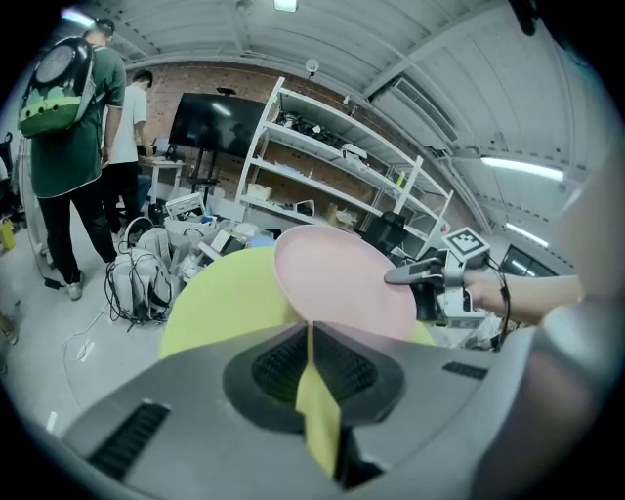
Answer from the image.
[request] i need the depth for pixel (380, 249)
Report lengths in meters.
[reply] About 1.632 m.
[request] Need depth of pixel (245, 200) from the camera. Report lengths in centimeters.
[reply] About 154.4 cm.
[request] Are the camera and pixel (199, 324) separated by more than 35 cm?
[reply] No.
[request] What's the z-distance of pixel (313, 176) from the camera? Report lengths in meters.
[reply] About 2.121 m.
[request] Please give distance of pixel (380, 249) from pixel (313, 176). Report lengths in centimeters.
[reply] About 144.8 cm.
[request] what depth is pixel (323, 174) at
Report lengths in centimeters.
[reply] About 213.1 cm.
